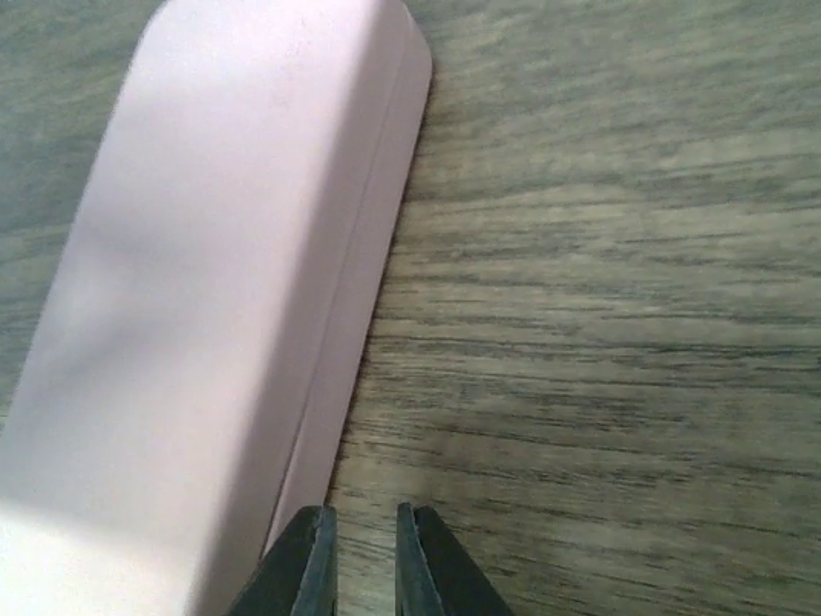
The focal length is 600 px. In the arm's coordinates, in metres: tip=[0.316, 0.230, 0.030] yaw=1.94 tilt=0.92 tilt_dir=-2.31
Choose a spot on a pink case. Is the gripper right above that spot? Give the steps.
Pink case: at (179, 406)
Going straight down, the gripper lands at: (410, 542)
Error right in the picture ≈ -0.029 m
Error up in the picture ≈ 0.023 m
Picture right, in the arm's axes = (cos(yaw), sin(yaw)) = (cos(1.94), sin(1.94)) = (-0.361, 0.933)
Picture up, in the arm's axes = (-sin(yaw), cos(yaw)) = (-0.933, -0.361)
Move = error right × picture right + error up × picture up = -0.029 × (-0.361, 0.933) + 0.023 × (-0.933, -0.361) = (-0.011, -0.035) m
Target = tip + move = (0.316, 0.230) + (-0.011, -0.035) = (0.305, 0.195) m
Length of the move = √((-0.011)² + (-0.035)²) = 0.037 m
Lined up (within 0.02 m)? 0.037 ≥ 0.02, so no
